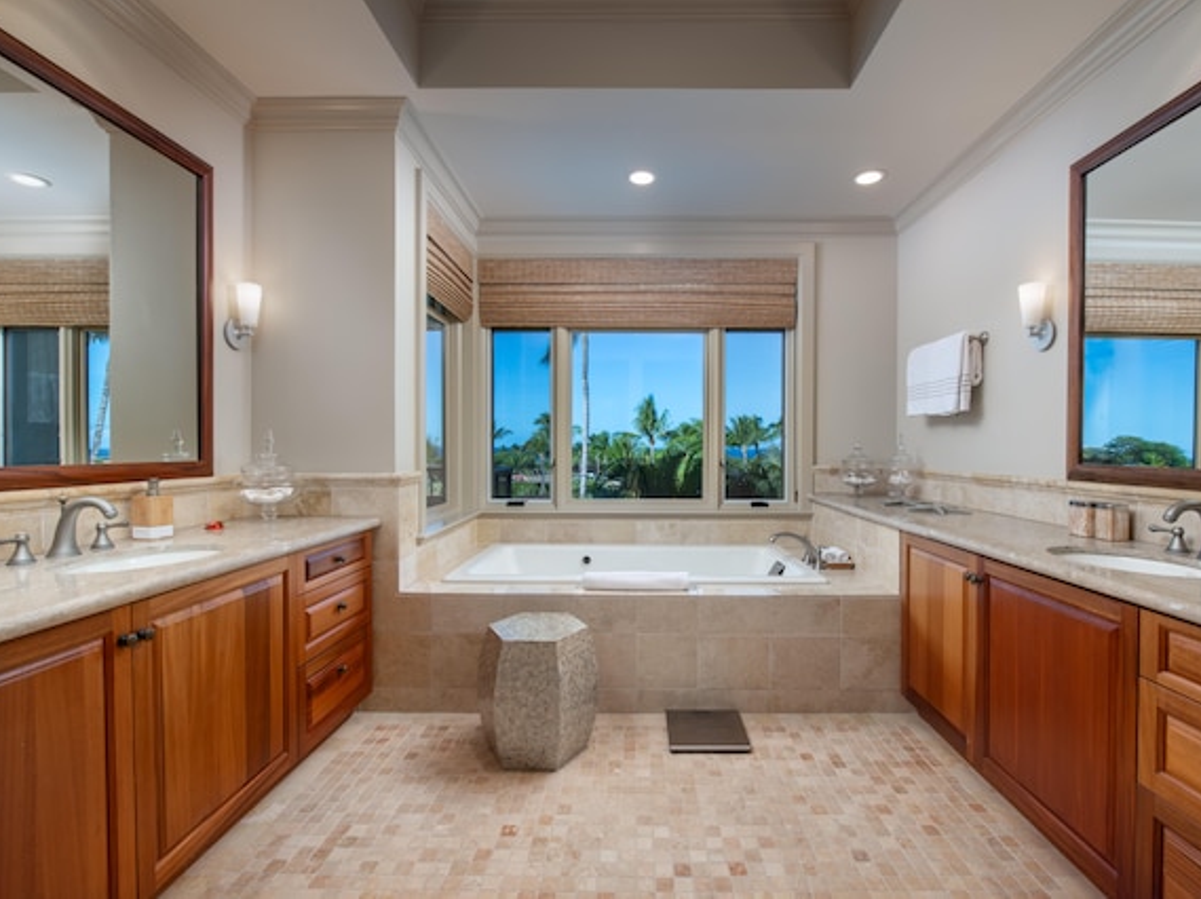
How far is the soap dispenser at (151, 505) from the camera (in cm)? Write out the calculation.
Endpoints: (151, 477), (151, 540)
Actual size ~ 20.4 cm
Apparent size = 540 - 477 = 63 px
Focal length ~ 540 px
Distance from the camera = focal length * actual size / apparent size = 540 * 20.4 / 63 = 174.9 cm
